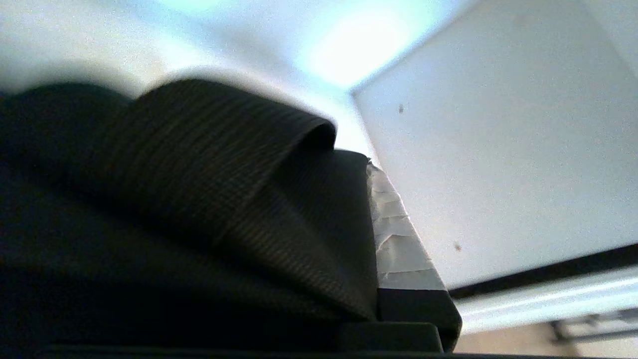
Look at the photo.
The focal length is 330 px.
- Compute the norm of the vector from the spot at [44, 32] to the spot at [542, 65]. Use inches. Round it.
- about 28 in
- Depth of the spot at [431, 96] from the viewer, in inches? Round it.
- about 28 in
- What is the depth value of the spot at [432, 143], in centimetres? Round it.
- about 70 cm
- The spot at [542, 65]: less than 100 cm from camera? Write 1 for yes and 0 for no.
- 1
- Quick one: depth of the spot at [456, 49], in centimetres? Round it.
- about 66 cm
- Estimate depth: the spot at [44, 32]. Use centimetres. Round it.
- about 32 cm
